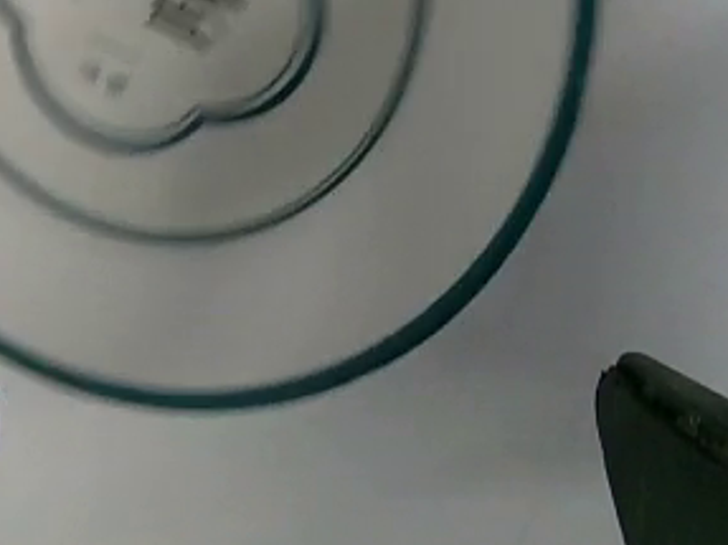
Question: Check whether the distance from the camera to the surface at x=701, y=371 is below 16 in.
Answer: Yes.

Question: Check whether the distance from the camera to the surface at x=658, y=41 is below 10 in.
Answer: Yes.

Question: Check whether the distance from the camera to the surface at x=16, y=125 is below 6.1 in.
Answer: No.

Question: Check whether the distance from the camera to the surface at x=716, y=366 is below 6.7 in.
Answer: No.

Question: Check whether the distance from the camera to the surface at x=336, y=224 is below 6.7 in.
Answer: No.

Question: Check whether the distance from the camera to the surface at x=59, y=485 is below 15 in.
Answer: Yes.

